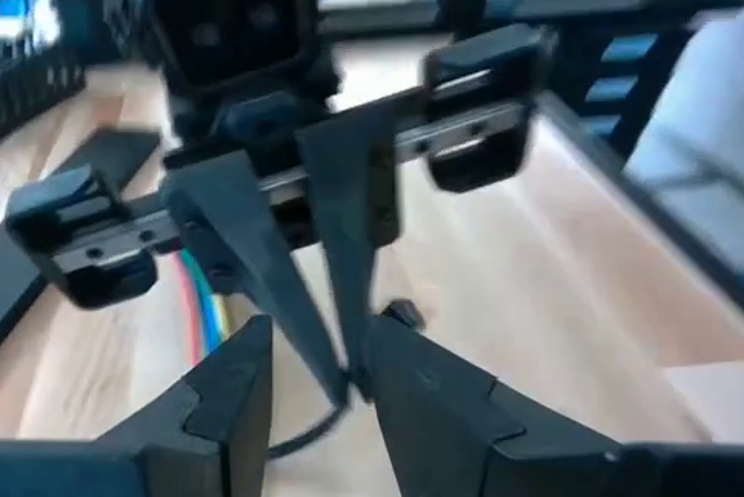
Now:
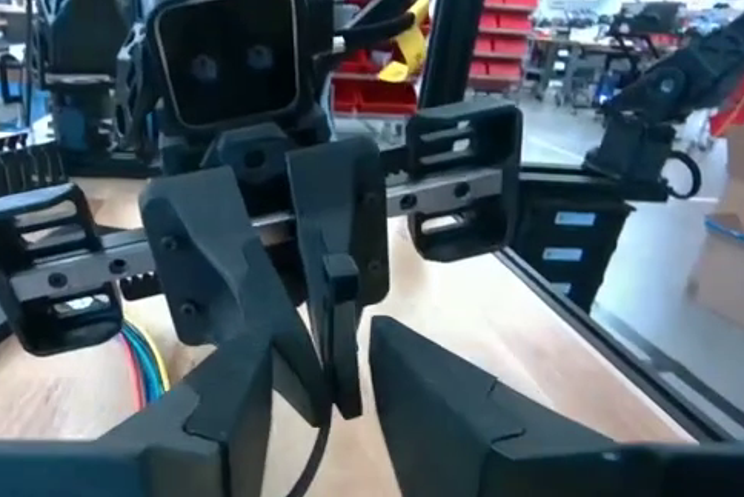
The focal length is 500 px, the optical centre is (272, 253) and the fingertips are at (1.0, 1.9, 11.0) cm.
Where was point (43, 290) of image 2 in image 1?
[83, 262]
